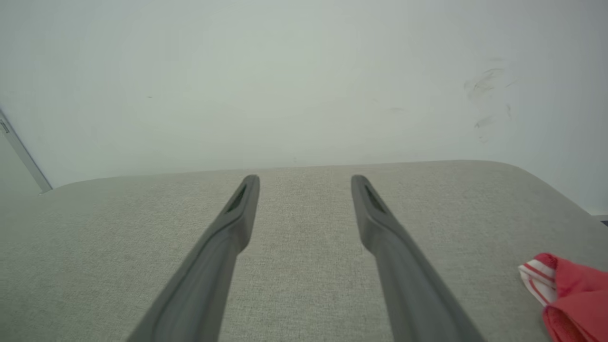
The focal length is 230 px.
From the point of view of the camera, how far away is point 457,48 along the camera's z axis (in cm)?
49.2

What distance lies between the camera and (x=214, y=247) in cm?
7.0

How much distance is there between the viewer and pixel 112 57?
1.963 ft

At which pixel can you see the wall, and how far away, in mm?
[484, 85], 516 mm

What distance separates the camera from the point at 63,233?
1.173 ft

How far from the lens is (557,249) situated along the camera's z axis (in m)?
0.241

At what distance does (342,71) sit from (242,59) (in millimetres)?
242

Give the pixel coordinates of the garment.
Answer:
(570, 294)

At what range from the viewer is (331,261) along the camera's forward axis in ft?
0.834

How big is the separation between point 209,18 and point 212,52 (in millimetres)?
74

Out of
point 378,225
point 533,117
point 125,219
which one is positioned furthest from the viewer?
point 533,117

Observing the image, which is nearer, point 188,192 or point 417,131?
point 188,192

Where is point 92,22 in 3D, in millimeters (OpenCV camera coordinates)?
(-538, -374, 565)

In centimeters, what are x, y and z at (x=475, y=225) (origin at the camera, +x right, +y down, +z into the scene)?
(21.4, 7.2, 28.1)

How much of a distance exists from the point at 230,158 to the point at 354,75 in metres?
0.408

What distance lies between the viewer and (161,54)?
579mm

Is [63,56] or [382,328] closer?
[382,328]

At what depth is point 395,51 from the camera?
20.12 inches

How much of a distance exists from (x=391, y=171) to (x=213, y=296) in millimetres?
413
